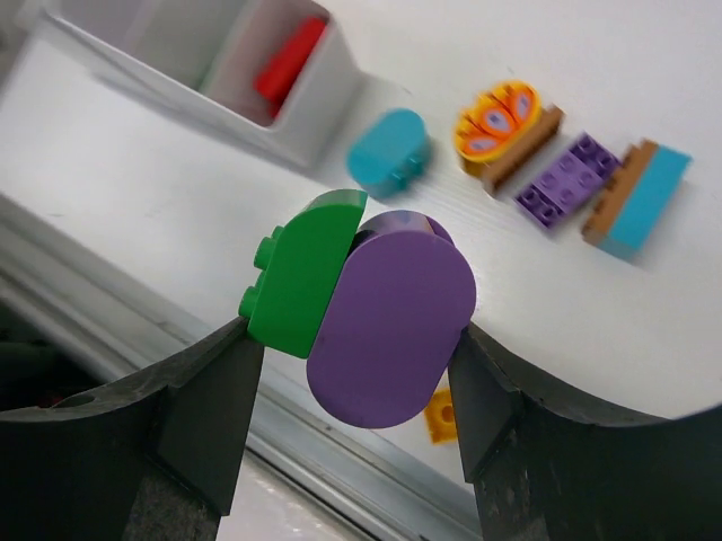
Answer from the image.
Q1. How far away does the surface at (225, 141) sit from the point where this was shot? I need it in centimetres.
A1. Approximately 38.7 centimetres.

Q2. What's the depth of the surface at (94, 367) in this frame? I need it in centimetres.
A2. 38.2 centimetres or so.

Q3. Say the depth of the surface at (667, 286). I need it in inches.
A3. The camera is 10.8 inches from the surface at (667, 286).

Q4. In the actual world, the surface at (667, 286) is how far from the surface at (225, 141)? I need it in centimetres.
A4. They're about 35.5 centimetres apart.

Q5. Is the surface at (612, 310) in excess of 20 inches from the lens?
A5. no

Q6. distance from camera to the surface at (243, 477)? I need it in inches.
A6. Looks like 12.8 inches.

